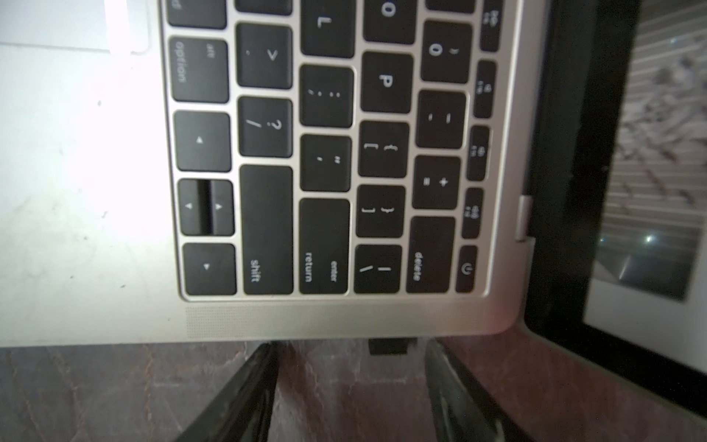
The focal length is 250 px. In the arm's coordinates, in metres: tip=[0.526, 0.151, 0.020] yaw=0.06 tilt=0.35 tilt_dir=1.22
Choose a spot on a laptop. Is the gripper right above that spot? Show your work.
Laptop: at (278, 169)
Where the gripper would land: (348, 346)
Error right in the picture ≈ -0.025 m
Error up in the picture ≈ 0.066 m
Picture right, in the arm's axes = (cos(yaw), sin(yaw)) = (cos(0.06), sin(0.06)) = (0.998, 0.060)
Picture up, in the arm's axes = (-sin(yaw), cos(yaw)) = (-0.060, 0.998)
Move = error right × picture right + error up × picture up = -0.025 × (0.998, 0.060) + 0.066 × (-0.060, 0.998) = (-0.029, 0.064) m
New position = tip + move = (0.526, 0.151) + (-0.029, 0.064) = (0.497, 0.215) m
Length of the move = √((-0.029)² + 0.064²) = 0.070 m
Lined up (within 0.02 m)? 0.070 ≥ 0.02, so no
